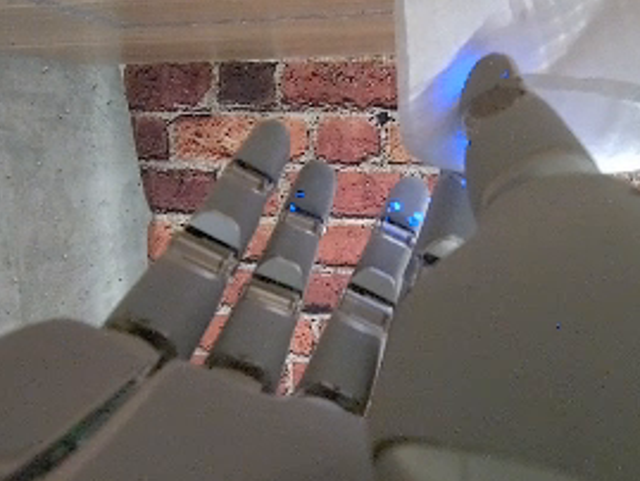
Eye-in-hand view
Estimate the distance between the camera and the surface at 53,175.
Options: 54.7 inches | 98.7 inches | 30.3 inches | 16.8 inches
30.3 inches
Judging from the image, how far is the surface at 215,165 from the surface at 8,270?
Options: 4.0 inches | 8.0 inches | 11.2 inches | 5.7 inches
11.2 inches
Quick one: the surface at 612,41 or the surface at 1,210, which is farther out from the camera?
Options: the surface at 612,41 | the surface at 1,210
the surface at 1,210
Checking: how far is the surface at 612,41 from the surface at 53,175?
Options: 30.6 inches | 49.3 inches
30.6 inches
